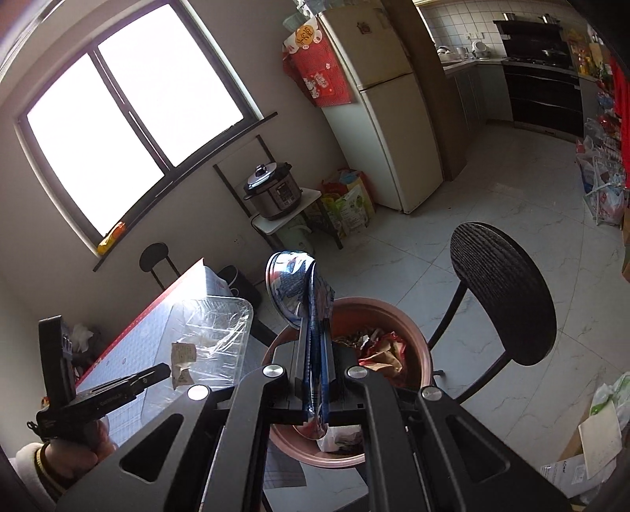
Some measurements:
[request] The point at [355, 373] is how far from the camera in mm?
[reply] 77 millimetres
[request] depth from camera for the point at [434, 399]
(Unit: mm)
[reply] 61 millimetres
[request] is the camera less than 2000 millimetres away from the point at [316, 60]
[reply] yes
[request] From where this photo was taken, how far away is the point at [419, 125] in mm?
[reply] 1242 millimetres
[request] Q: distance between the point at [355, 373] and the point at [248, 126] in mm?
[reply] 1747 millimetres
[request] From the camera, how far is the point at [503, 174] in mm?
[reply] 1348 millimetres
